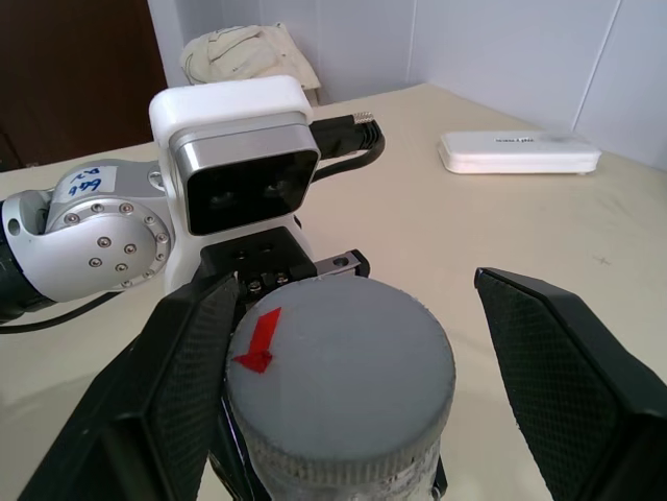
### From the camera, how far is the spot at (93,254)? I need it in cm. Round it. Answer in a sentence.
In this image, the depth of the spot at (93,254) is roughly 18cm.

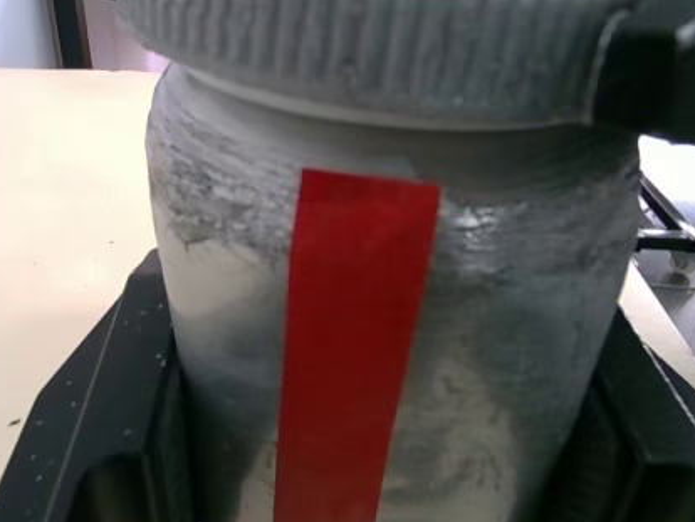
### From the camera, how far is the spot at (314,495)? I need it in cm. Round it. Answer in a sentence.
In this image, the depth of the spot at (314,495) is roughly 6cm.

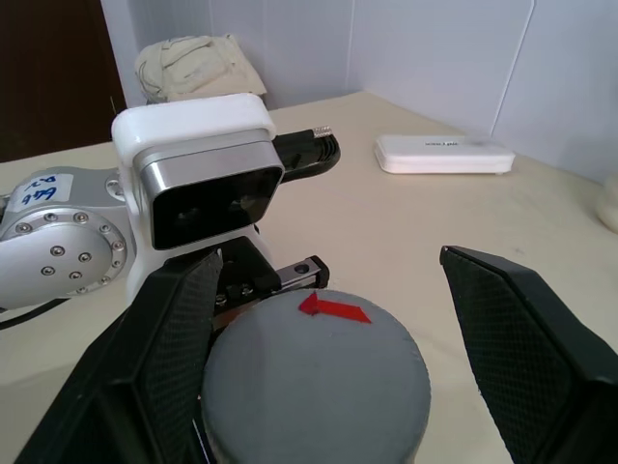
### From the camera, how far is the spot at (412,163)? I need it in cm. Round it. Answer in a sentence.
In this image, the depth of the spot at (412,163) is roughly 53cm.

